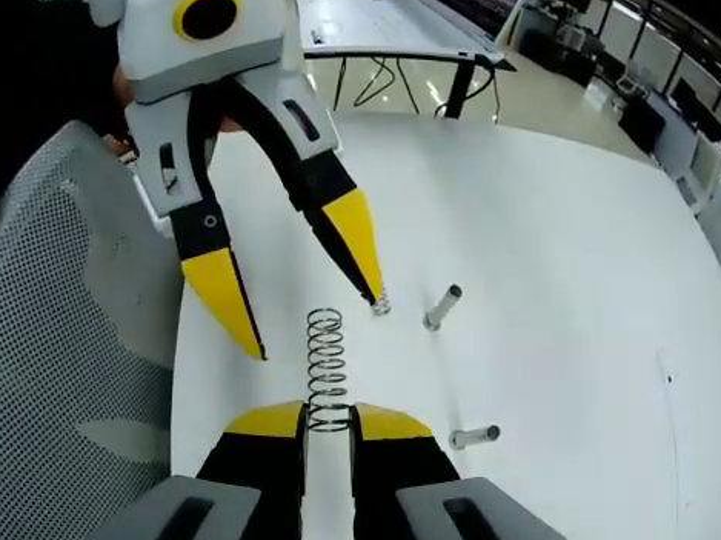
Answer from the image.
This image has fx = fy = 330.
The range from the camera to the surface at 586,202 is 17.1 inches.
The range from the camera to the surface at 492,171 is 16.8 inches.
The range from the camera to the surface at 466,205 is 14.9 inches.
